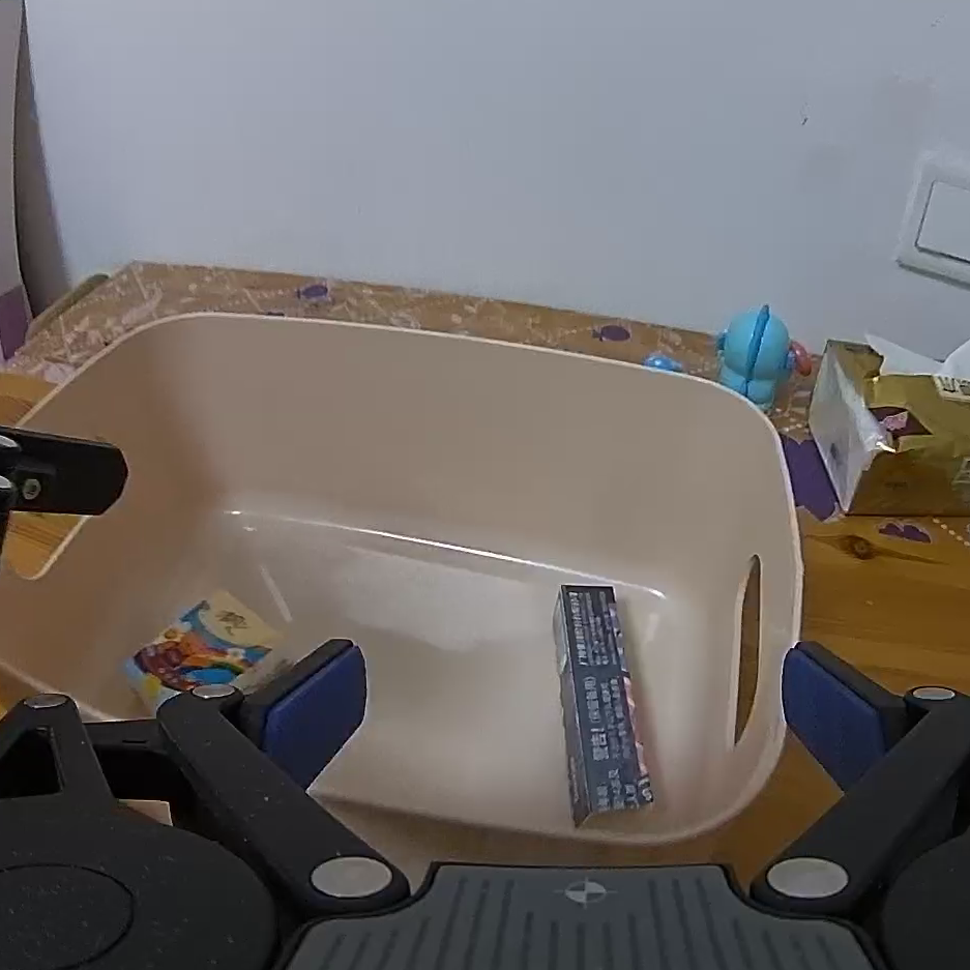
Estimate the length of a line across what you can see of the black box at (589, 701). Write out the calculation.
Actual span ≈ 2.8 cm
Endpoints: (562, 707), (631, 694)
Span in the image = √((631 - 562)² + (707 - 694)²) = 70 px
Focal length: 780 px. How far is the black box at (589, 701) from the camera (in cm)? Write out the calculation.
Distance from the camera = focal length × actual span / span in the image = 780 × 2.8 / 70 = 31.2 cm
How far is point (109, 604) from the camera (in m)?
0.311
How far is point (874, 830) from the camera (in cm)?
6.4
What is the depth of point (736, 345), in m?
0.487
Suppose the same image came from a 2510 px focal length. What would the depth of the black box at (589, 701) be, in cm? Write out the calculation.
Distance from the camera = focal length × actual span / span in the image = 2510 × 2.8 / 70 = 100.4 cm
